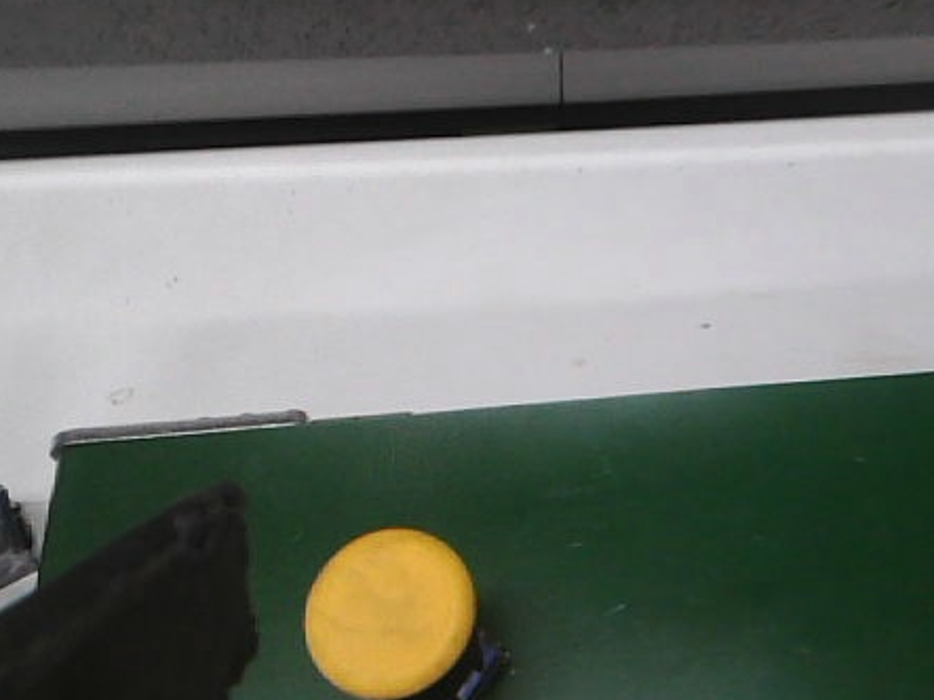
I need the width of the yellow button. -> 38 mm
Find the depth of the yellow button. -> 238 mm
